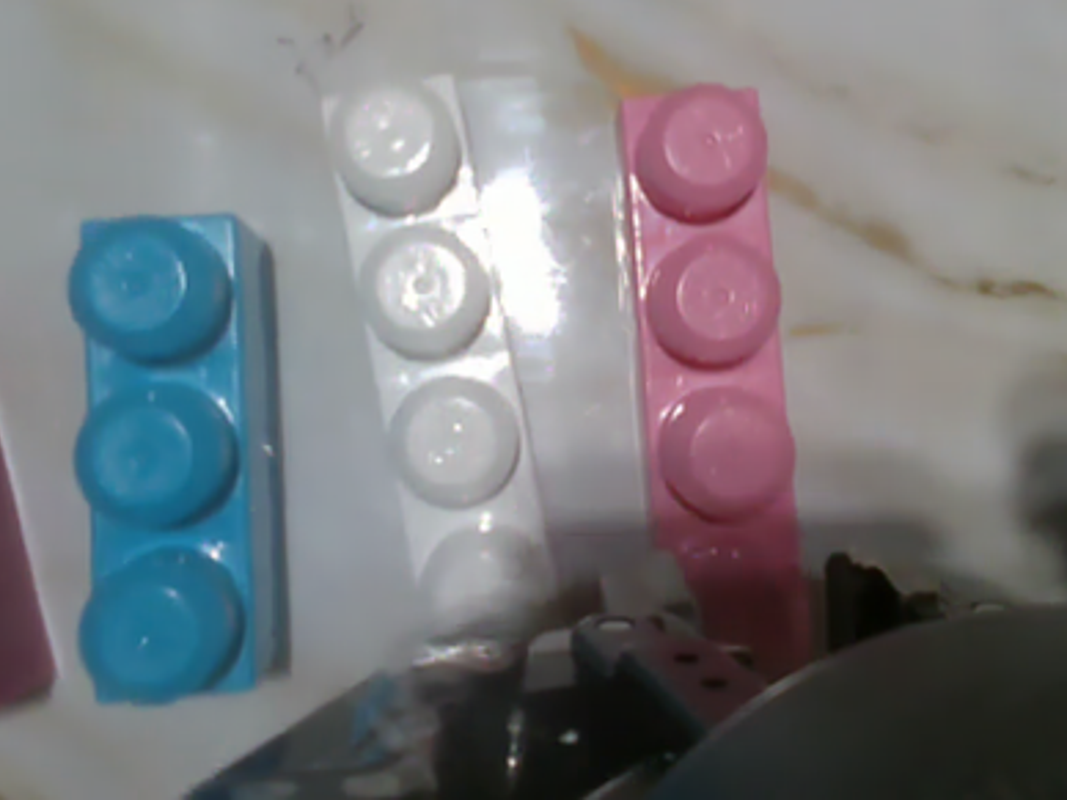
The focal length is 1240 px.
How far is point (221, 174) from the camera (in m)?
0.292
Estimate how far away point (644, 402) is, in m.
0.274
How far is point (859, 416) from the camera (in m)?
0.291
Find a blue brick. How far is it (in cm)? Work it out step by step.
Pixel: (171, 276)
Endpoints: (170, 217), (186, 695)
Size in the image = √((186 − 170)² + (695 − 217)²) = 478 px
True size ≈ 8.9 cm
Depth = focal length × true size ÷ size in the image = 1240 × 8.9 ÷ 478 = 23.1 cm
